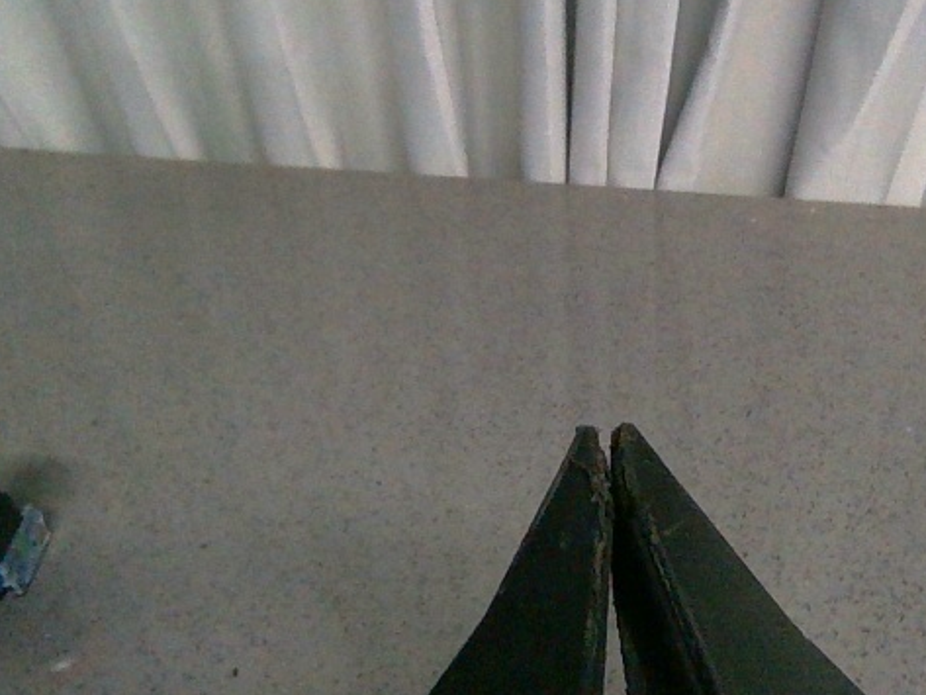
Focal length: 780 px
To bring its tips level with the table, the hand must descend 21.9cm.
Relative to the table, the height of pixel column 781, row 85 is 8.7cm.
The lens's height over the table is 29.3cm.
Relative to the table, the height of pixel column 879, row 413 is 0.0cm.
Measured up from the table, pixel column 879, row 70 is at 11.6cm.
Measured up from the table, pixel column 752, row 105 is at 7.2cm.
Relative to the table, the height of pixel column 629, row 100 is 7.9cm.
